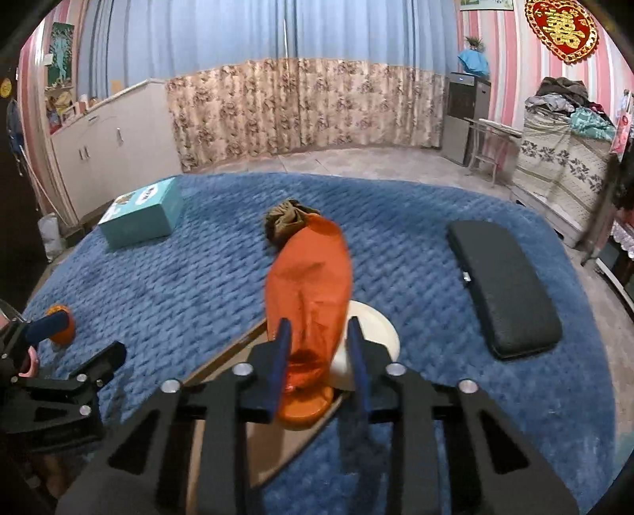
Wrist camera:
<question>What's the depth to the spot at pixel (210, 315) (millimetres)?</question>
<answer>Approx. 171 mm.</answer>
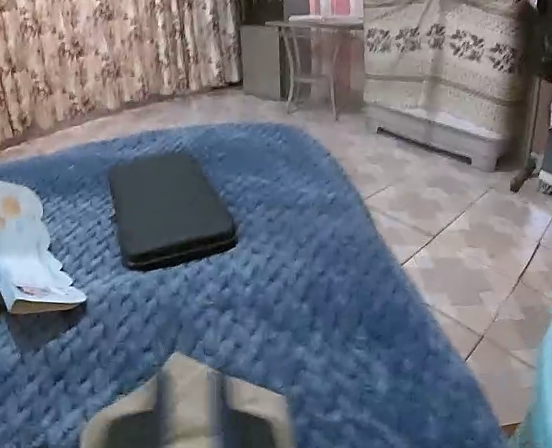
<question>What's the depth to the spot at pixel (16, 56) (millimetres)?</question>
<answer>Approx. 1959 mm.</answer>
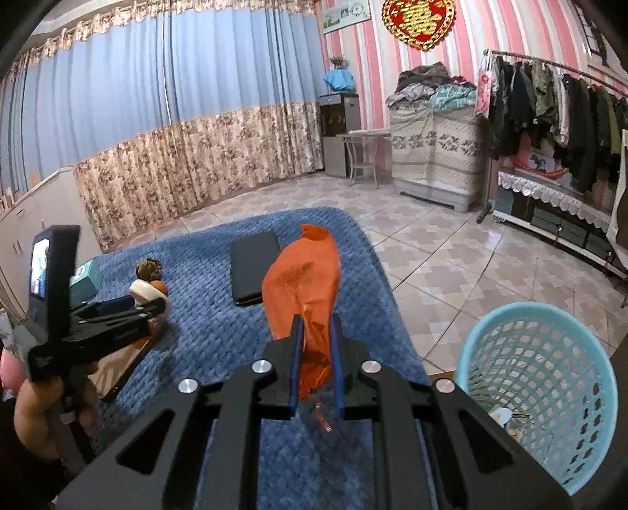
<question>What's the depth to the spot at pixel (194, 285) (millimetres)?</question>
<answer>Approx. 330 mm.</answer>
